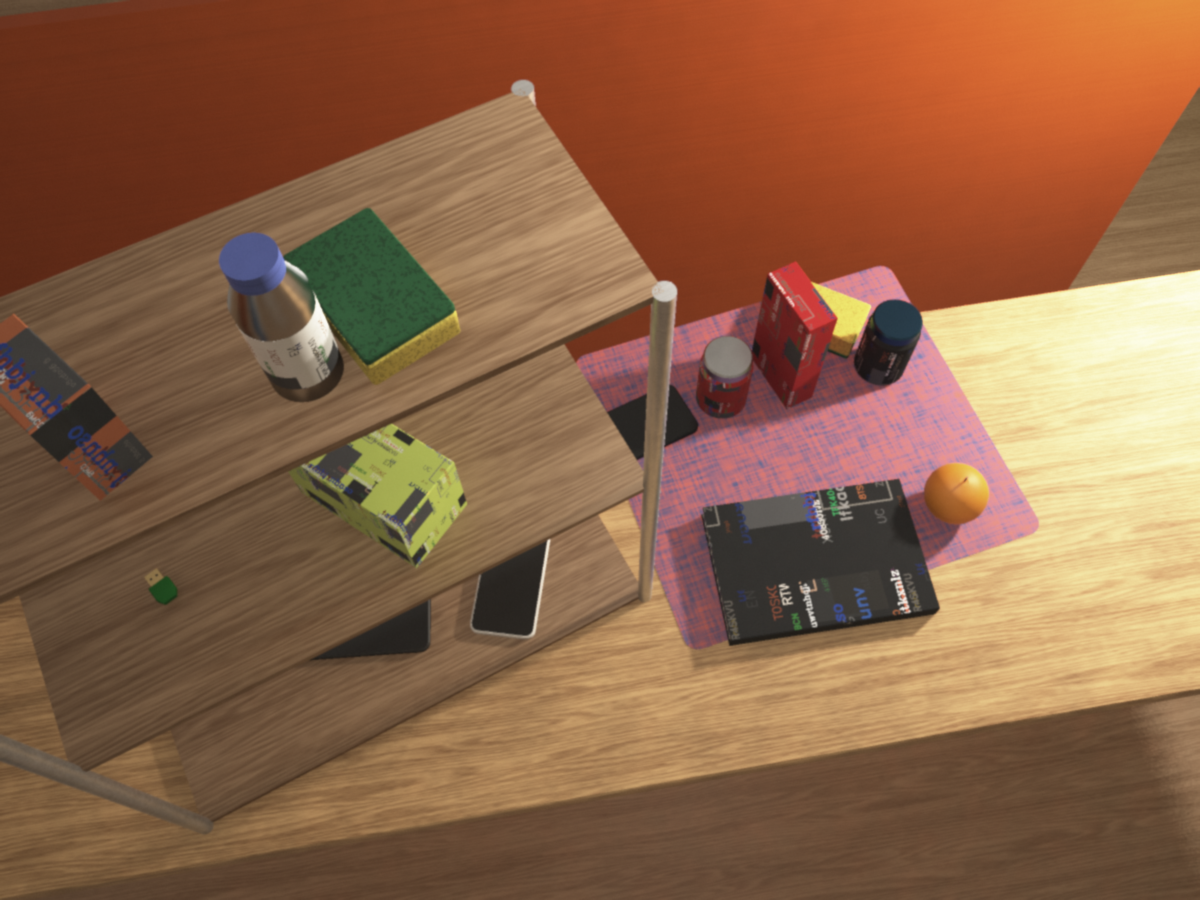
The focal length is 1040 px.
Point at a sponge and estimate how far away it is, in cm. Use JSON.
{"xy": [375, 295], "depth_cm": 61.2}
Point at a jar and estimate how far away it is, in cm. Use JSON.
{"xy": [724, 377], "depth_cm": 116.6}
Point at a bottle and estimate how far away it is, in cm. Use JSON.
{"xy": [280, 319], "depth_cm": 54.4}
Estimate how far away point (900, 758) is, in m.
1.840
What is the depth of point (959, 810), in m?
1.799
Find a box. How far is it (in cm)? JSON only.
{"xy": [64, 412], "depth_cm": 52.4}
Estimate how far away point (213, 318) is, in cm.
64.2
